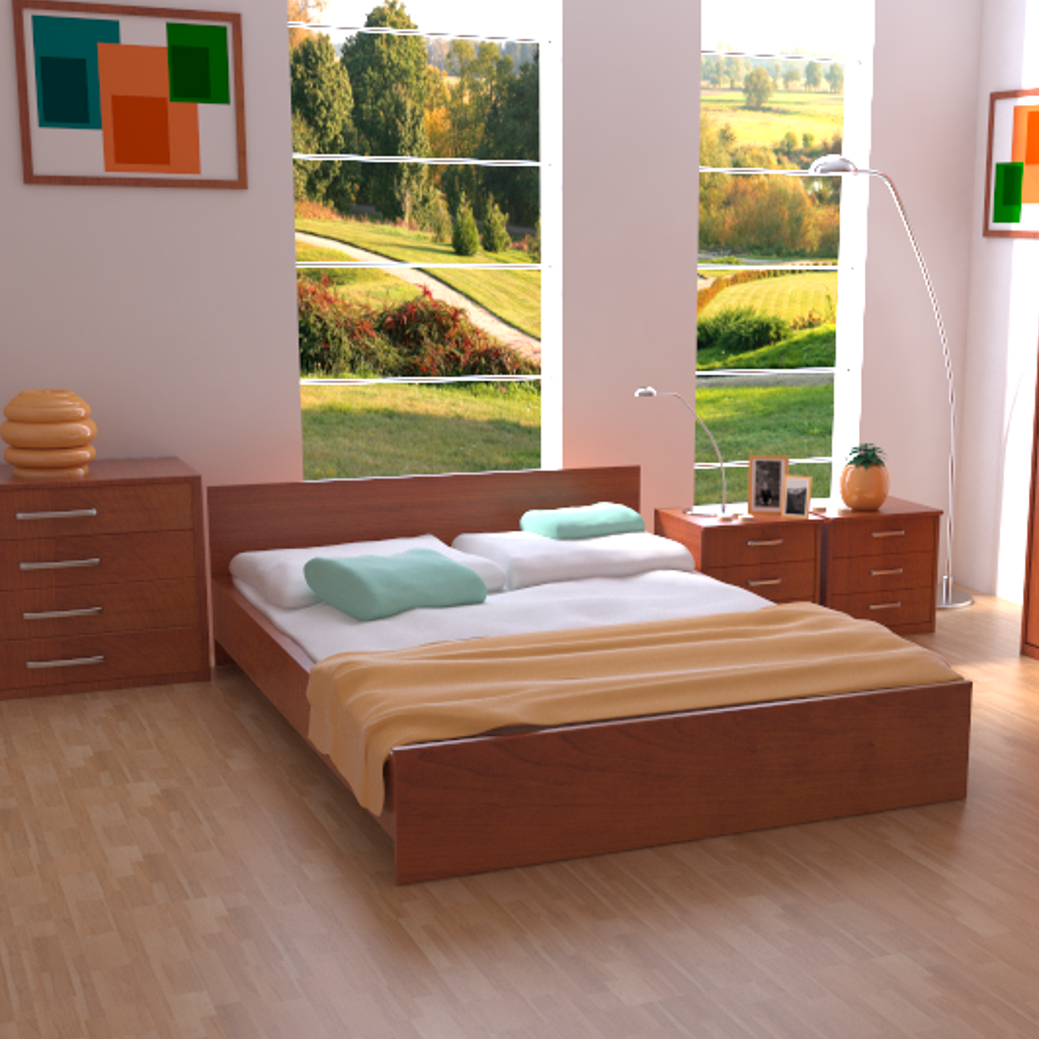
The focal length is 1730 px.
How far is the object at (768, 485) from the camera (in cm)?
571.5
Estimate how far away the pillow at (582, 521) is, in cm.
552.7
